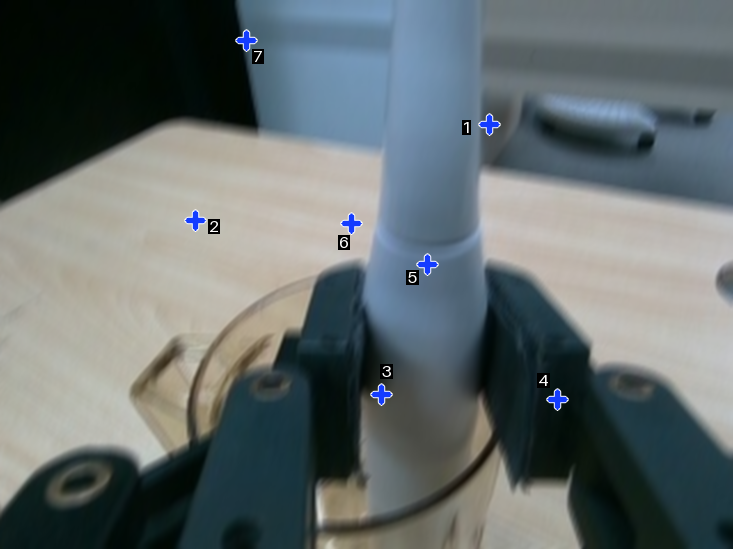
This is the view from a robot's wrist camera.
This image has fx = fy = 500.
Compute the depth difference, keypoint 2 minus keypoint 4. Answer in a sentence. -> Behind keypoint 4, at a greater camera distance, sits keypoint 2, by 0.307 m.
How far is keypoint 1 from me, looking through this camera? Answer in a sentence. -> Keypoint 1 is at a depth of 1.434 m.
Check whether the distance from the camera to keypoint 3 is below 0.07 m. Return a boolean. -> False
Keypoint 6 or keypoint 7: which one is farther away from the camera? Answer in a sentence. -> Checking keypoint 6 against keypoint 7, the farther from the camera turns out to be keypoint 7.
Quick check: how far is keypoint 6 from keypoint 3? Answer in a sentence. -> Going straight from keypoint 6 to keypoint 3 covers 0.273 m.
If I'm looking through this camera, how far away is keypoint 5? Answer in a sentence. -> Looking through the camera, keypoint 5 is about 0.083 m away.
